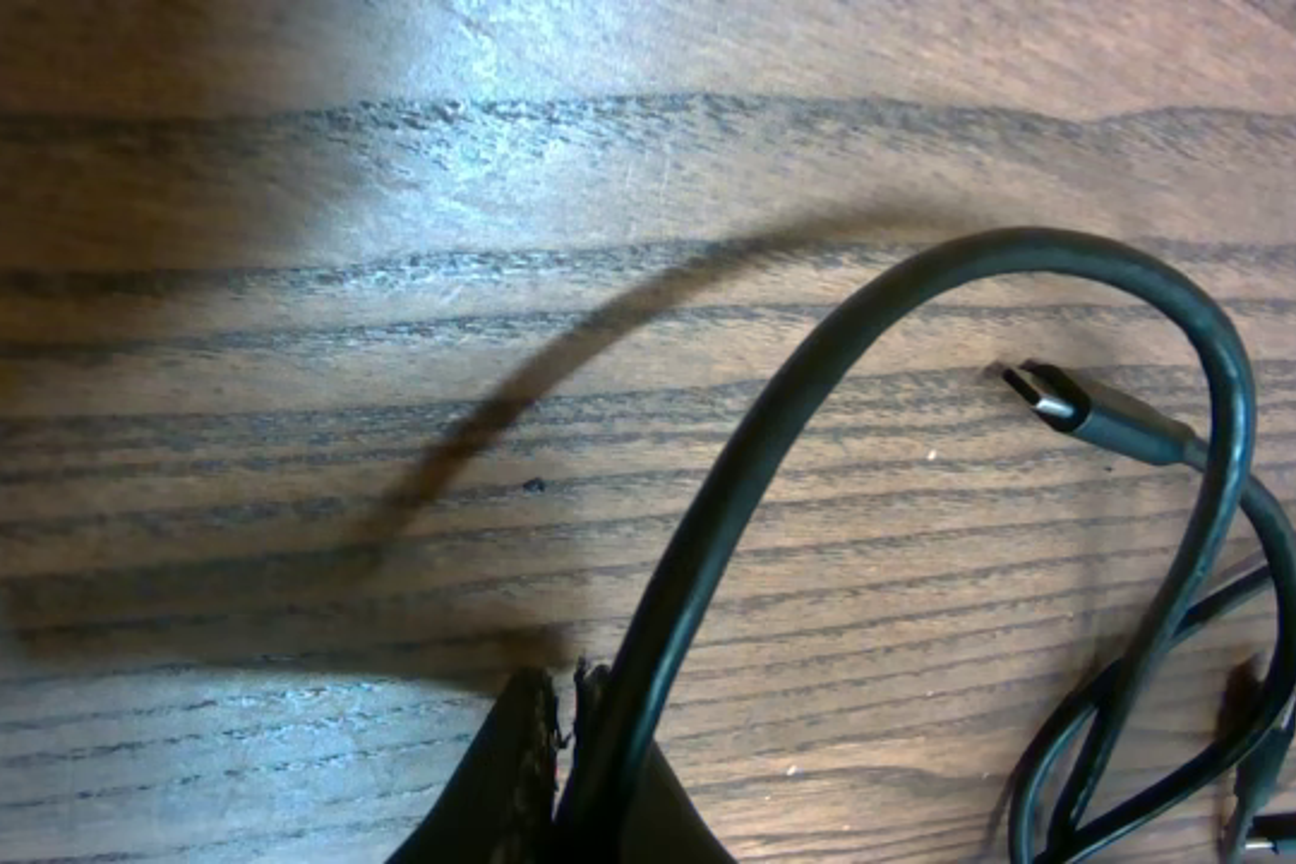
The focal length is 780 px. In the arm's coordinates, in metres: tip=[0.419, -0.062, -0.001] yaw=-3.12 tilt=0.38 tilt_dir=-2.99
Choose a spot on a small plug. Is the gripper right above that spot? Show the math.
Small plug: at (1093, 411)
Where the gripper would land: (547, 672)
Offset right in the image ≈ 0.083 m
Offset up in the image ≈ 0.027 m
Image right, in the arm's axes = (cos(yaw), sin(yaw)) = (cos(-3.12), sin(-3.12)) = (-1.000, -0.022)
Image up, in the arm's axes = (-sin(yaw), cos(yaw)) = (0.022, -1.000)
Move = offset right × image right + offset up × image up = 0.083 × (-1.000, -0.022) + 0.027 × (0.022, -1.000) = (-0.082, -0.029) m
Target = tip + move = (0.419, -0.062) + (-0.082, -0.029) = (0.337, -0.091) m
Length of the move = √((-0.082)² + (-0.029)²) = 0.087 m
Lined up (within 0.02 m)? 0.087 ≥ 0.02, so no
